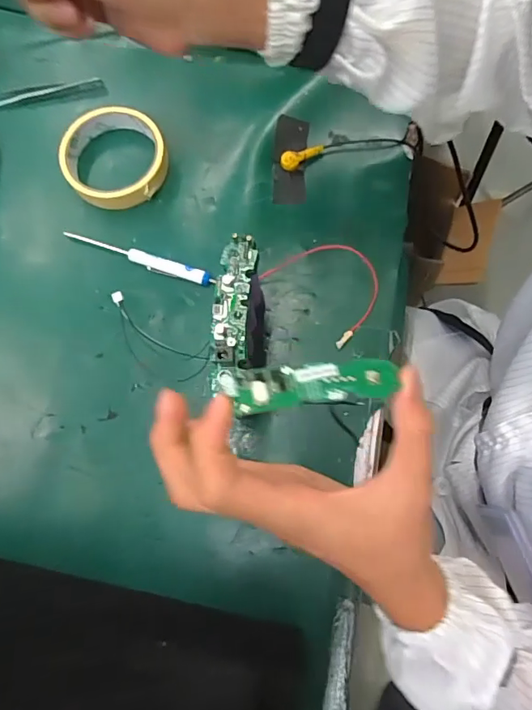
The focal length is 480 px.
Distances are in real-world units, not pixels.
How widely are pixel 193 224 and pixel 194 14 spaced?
174mm

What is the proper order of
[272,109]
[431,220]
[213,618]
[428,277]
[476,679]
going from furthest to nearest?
[431,220] → [428,277] → [272,109] → [213,618] → [476,679]

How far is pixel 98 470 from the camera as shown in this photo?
1.269 feet

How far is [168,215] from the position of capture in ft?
1.461

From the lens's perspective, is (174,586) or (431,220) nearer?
(174,586)

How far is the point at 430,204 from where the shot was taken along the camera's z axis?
3.363 feet

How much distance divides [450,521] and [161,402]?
1.223 ft

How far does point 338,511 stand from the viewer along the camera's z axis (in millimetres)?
210

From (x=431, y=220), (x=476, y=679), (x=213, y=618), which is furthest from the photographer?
(x=431, y=220)

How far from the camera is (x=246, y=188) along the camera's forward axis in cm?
44.0

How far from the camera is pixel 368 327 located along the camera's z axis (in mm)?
400

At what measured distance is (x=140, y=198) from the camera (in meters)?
0.441

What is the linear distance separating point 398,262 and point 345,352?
96 mm

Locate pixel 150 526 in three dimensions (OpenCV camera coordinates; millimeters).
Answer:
(-88, 132, 373)

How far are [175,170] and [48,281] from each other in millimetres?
148

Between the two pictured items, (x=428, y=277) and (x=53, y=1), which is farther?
(x=428, y=277)

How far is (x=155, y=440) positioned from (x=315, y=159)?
328mm

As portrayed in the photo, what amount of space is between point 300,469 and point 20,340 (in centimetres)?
28.2

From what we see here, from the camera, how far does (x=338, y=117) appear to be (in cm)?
45.3

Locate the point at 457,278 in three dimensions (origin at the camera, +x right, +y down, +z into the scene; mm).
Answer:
(437, -172, 1073)

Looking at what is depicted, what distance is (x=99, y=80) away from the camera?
480 millimetres

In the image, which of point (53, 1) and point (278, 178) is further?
point (278, 178)

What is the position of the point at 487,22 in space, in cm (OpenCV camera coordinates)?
(13.9, -20.7, 30.4)
